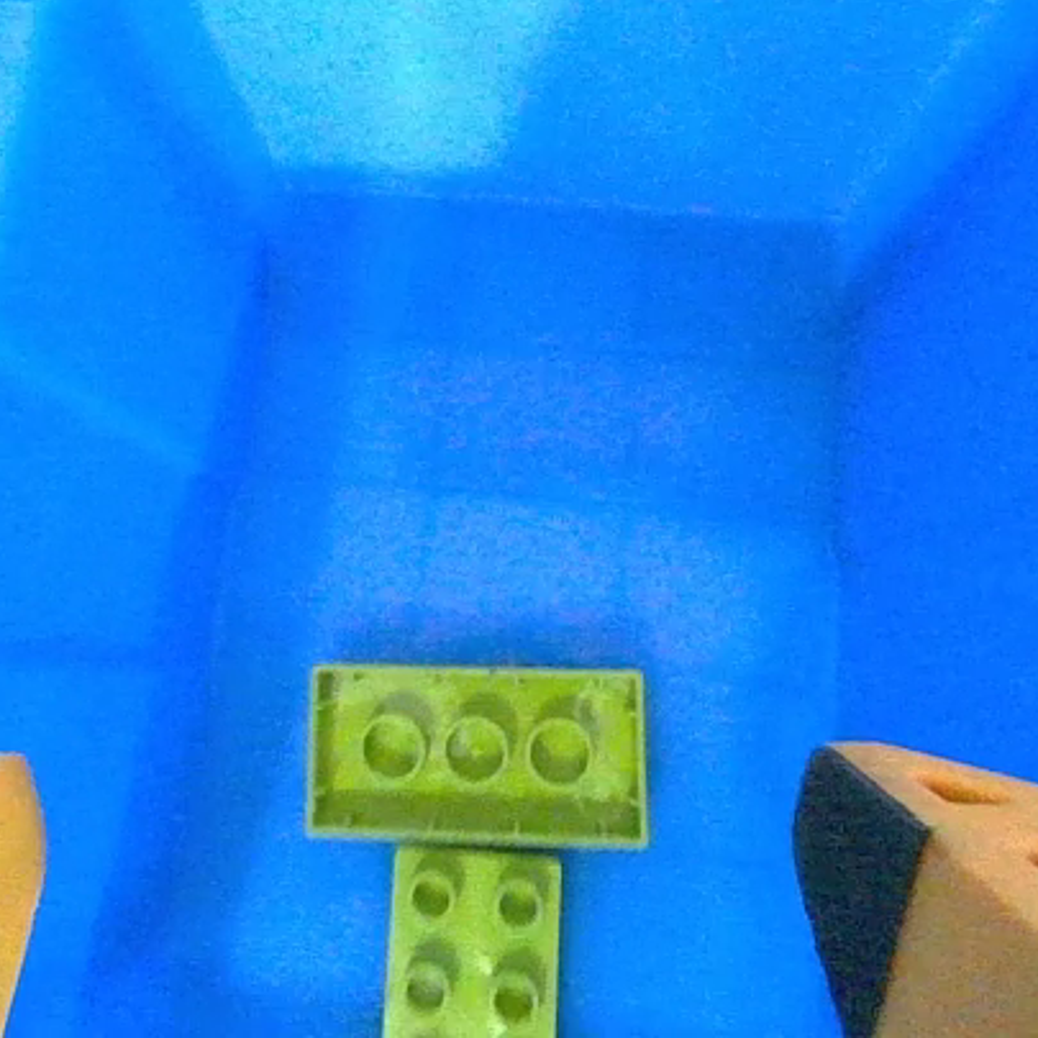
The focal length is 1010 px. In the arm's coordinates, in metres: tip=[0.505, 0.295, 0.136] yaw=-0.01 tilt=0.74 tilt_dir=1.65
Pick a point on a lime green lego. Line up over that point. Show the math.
Lime green lego: pixel (424, 754)
Spot straight below the gripper: (463, 760)
Gap right in the picture ≈ -0.007 m
Gap up in the picture ≈ 0.001 m
Picture right, in the arm's axes = (cos(yaw), sin(yaw)) = (cos(-0.01), sin(-0.01)) = (1.000, -0.010)
Picture up, in the arm's axes = (-sin(yaw), cos(yaw)) = (0.010, 1.000)
Move = gap right × picture right + gap up × picture up = -0.007 × (1.000, -0.010) + 0.001 × (0.010, 1.000) = (-0.007, 0.001) m
Goal = tip + move = (0.505, 0.295) + (-0.007, 0.001) = (0.498, 0.296) m
Distance to move = √((-0.007)² + 0.001²) = 0.007 m
Lined up before the move (within 0.02 m)? 0.007 < 0.02, so yes
